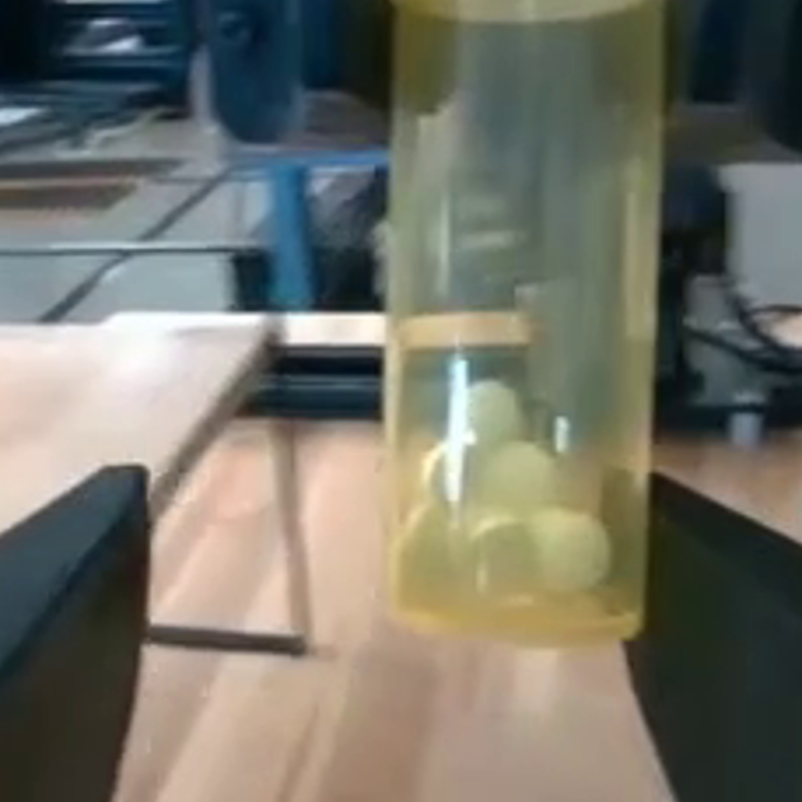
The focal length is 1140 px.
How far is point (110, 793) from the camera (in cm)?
9.0
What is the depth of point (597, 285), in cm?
10.2
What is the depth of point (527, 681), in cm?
45.1
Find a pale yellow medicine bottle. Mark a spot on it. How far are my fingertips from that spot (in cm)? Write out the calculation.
Where the fingertips would meet: at (403, 526), depth: about 11.0 cm
Pale yellow medicine bottle: at (530, 246), depth: about 10.2 cm
Ahead = object depth - fingertip depth = 10.2 - 11.0 = -0.8 cm
Right of the fingertips: about 1.1 cm
Down from the fingertips: about -2.6 cm
Total distance = sqrt(ahead^2 + right^2 + down^2) = sqrt((-0.8)^2 + 1.1^2 + (-2.6)^2) = 2.9 cm
